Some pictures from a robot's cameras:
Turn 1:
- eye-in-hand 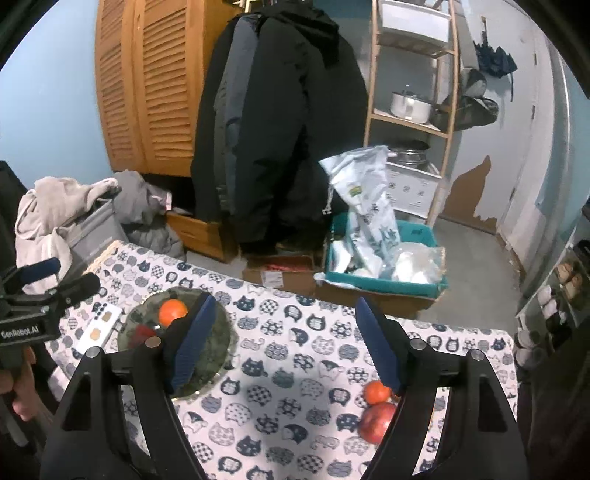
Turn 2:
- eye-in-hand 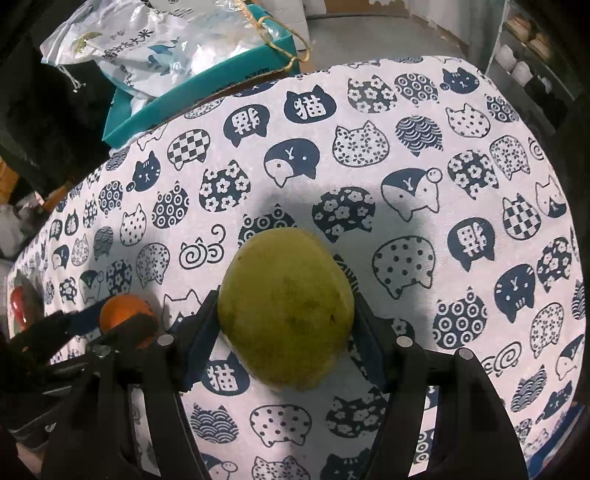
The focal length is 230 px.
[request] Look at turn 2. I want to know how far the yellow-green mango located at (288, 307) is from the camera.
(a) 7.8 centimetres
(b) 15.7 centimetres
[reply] (a)
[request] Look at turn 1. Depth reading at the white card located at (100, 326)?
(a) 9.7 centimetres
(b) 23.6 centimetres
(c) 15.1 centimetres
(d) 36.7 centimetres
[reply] (d)
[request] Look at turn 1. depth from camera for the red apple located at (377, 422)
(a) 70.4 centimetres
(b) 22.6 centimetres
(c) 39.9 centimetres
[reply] (b)
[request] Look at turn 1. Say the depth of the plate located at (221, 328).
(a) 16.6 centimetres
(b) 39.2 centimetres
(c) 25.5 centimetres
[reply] (b)
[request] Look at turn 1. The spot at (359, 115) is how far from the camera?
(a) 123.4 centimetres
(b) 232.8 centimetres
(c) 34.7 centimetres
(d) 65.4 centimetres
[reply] (d)
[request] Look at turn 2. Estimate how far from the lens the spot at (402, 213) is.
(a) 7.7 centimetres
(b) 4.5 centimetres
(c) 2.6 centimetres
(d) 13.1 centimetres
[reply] (d)
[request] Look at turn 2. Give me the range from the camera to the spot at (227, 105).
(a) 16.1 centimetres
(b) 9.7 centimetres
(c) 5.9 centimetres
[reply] (a)
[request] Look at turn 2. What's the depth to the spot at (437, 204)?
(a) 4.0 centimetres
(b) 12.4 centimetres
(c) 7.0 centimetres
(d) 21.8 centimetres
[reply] (b)
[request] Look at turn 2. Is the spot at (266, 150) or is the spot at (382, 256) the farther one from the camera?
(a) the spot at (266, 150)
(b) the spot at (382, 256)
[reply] (a)
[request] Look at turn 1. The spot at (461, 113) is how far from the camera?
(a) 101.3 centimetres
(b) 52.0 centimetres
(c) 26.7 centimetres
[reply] (b)
